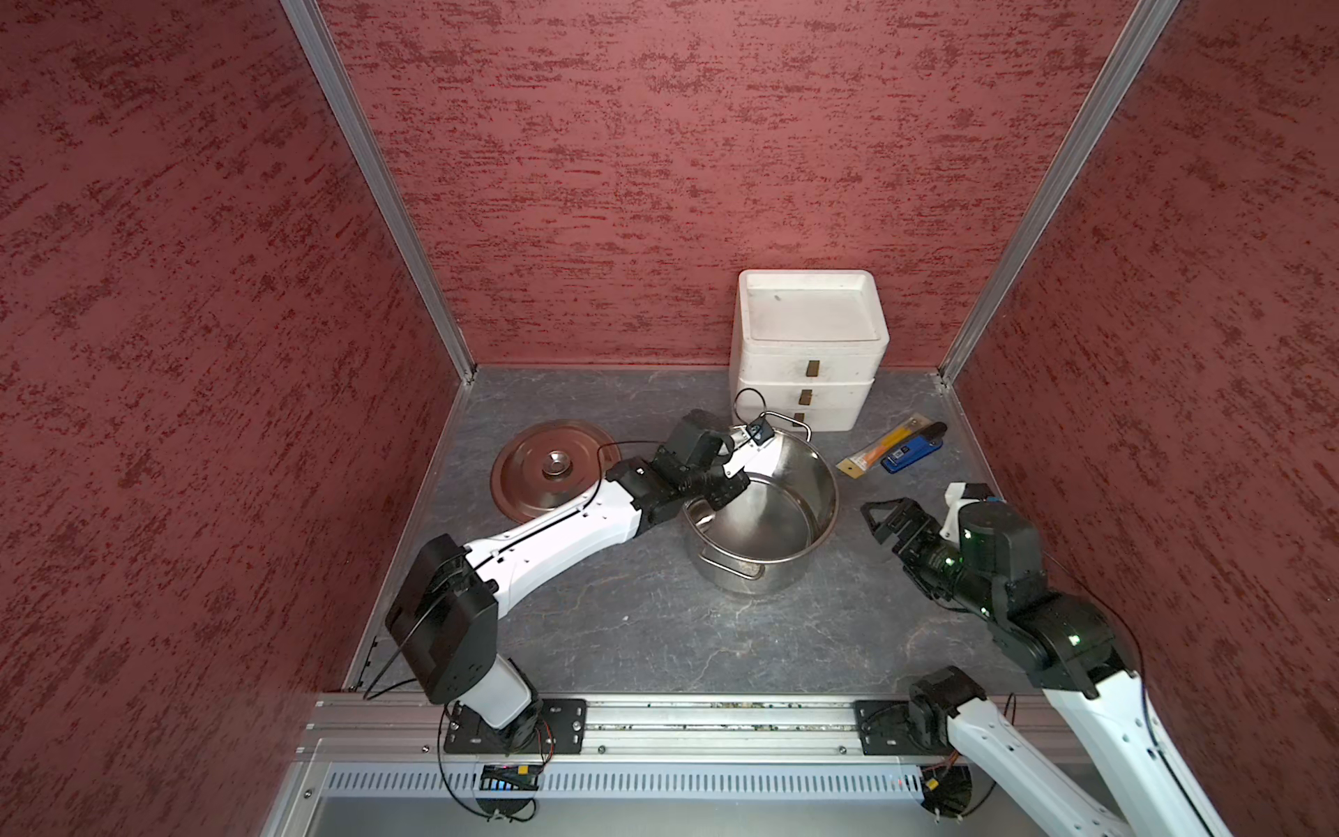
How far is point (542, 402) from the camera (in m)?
1.169
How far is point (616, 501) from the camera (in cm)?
55.2
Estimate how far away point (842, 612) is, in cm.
86.9
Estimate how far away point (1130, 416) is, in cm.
76.8
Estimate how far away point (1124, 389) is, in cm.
77.7
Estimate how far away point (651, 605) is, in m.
0.873
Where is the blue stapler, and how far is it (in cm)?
(930, 438), 106.2 cm
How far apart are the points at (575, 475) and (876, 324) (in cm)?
66.3
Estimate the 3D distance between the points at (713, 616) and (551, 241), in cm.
77.1
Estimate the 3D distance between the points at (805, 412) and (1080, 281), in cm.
52.0
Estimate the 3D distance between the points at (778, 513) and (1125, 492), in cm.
54.4
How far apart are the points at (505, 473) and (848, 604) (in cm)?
70.1
